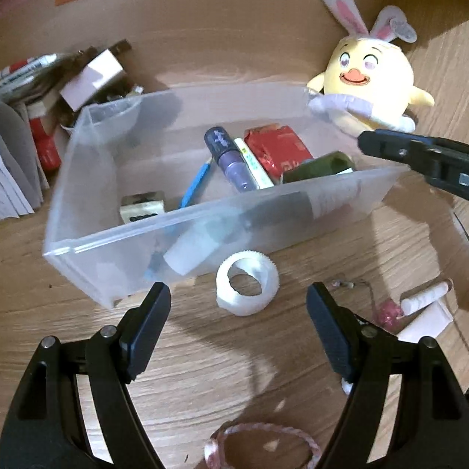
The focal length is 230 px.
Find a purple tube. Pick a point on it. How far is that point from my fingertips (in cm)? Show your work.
Where the fingertips would meet: pixel (238, 286), depth ~ 13.1 cm
Purple tube: pixel (230, 161), depth ~ 20.2 cm
Forward = object depth - fingertip depth = 20.2 - 13.1 = 7.1 cm
Right of the fingertips ~ -0.8 cm
Down from the fingertips ~ -9.5 cm
Total distance = sqrt(forward**2 + right**2 + down**2) = sqrt(7.1**2 + (-0.8)**2 + (-9.5)**2) = 11.9 cm
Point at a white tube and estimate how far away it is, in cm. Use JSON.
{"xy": [424, 298], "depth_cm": 14.3}
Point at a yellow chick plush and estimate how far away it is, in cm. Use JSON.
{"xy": [368, 84], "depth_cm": 23.1}
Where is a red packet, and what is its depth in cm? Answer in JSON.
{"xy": [276, 148], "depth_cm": 22.3}
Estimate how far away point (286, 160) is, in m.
0.221
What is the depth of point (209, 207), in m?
0.100
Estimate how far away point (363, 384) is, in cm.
4.5
